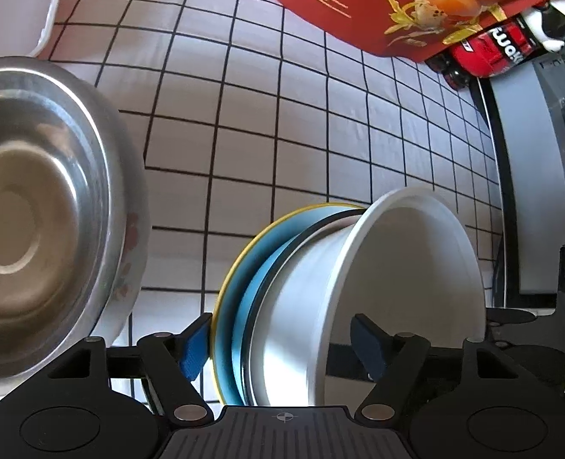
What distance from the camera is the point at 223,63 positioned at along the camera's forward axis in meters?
0.230

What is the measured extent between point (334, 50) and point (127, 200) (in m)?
0.259

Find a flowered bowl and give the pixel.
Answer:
[130,260]

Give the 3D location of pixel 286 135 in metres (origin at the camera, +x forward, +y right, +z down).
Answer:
(0.248, 0.003, -0.076)

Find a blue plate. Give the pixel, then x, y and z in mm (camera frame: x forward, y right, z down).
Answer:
[240,286], at (133, -18, 24)

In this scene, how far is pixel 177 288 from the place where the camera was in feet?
0.645

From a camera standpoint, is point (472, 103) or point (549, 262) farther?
point (472, 103)

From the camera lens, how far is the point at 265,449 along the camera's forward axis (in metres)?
0.048

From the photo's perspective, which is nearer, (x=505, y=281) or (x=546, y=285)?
(x=546, y=285)

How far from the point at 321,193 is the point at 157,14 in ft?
0.691

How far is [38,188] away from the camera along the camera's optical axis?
6.04 inches

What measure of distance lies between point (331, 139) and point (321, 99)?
39mm

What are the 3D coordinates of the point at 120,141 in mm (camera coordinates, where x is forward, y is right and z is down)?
(139, -80, -44)

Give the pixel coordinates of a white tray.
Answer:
[40,9]

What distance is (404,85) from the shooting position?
1.080 feet

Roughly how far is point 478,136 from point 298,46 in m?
0.310

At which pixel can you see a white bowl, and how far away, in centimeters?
(411,269), 18.0 centimeters

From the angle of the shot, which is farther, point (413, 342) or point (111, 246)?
point (111, 246)

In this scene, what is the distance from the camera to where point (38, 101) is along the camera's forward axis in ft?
0.413

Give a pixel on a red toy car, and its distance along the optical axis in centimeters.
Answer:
[491, 52], 27.9 centimeters

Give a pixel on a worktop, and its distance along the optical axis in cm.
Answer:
(283, 111), 24.9 cm

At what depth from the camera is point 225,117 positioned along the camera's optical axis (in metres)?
0.226

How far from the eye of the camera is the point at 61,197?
0.160 meters
